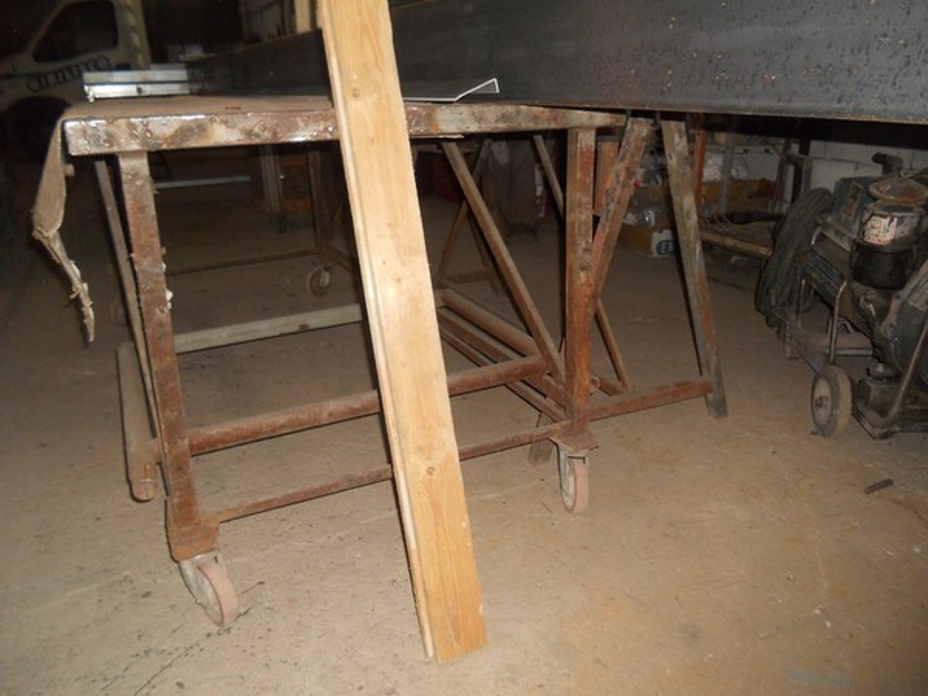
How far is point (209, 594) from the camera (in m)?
1.377
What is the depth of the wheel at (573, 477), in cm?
173.1
